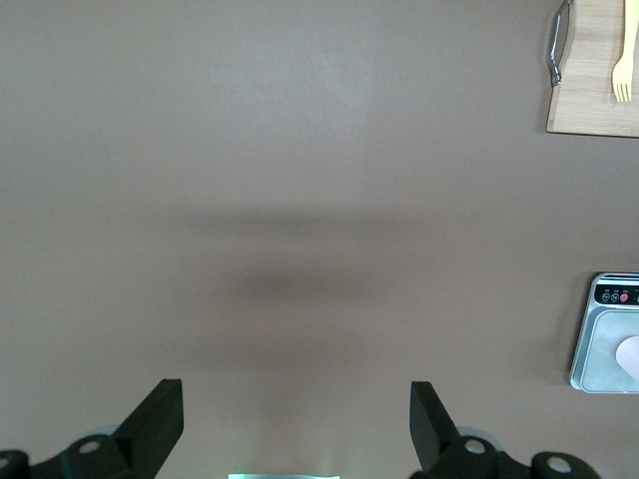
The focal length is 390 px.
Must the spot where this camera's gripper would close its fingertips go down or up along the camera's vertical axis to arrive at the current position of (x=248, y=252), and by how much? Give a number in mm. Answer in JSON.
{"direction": "up", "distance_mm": 49}

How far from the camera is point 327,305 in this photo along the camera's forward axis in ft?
1.93

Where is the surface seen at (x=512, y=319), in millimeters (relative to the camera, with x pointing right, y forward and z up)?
(301, 610, -121)

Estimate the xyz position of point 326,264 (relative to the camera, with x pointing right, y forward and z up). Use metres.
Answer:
(0.006, 0.572, -0.031)

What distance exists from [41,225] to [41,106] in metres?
0.16

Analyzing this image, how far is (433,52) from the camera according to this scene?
1.642 ft

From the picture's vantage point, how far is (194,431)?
0.64m

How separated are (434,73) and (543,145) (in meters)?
0.19

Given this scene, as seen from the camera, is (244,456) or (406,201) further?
(244,456)

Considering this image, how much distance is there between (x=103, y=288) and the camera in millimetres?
566

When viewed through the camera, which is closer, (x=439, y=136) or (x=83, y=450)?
(x=83, y=450)

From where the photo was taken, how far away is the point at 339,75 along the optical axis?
50.3cm

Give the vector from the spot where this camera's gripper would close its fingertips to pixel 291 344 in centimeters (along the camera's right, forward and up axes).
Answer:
(-3.9, 44.0, -9.5)

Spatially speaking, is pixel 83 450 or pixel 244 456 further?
pixel 244 456

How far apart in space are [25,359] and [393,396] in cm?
58.2

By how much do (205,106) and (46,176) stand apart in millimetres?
238

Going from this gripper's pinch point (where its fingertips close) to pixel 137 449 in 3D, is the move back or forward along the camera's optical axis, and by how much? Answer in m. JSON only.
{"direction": "back", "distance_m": 0.049}

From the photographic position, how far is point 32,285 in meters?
0.56

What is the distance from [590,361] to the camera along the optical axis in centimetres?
60.2

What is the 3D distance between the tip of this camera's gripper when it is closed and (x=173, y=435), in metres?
0.05

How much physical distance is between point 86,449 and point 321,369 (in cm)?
54.0

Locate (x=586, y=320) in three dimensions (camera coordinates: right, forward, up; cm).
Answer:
(41.2, 59.9, -12.0)

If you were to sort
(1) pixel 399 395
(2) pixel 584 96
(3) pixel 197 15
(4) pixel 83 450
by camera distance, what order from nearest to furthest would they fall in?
1. (4) pixel 83 450
2. (3) pixel 197 15
3. (2) pixel 584 96
4. (1) pixel 399 395

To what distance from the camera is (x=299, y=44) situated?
0.49m

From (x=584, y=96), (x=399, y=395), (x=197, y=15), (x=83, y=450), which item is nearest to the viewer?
(x=83, y=450)

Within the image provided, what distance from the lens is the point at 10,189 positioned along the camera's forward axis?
0.52m

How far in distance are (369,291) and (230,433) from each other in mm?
338
